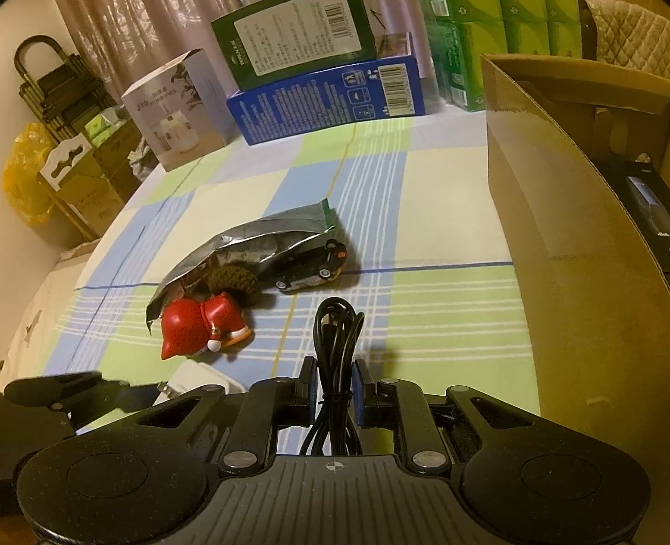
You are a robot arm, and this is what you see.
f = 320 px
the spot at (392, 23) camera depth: 1017 millimetres.
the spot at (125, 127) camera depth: 1010 millimetres.
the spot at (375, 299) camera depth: 232 millimetres.
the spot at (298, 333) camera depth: 232 millimetres.
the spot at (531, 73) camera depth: 176 millimetres.
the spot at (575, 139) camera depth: 204 millimetres.
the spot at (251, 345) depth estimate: 236 millimetres.
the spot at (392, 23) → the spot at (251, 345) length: 1362 millimetres.
